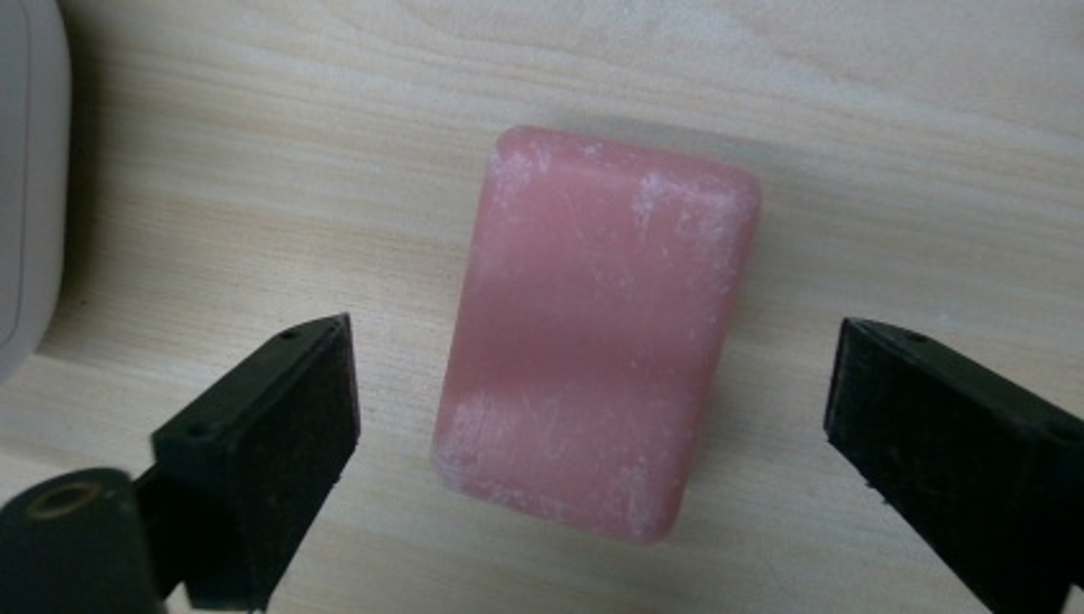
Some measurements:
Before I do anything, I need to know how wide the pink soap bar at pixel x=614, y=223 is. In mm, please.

approximately 49 millimeters

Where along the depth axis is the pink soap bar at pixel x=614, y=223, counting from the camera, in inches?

approximately 4 inches

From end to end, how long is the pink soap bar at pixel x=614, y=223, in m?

approximately 0.07 meters

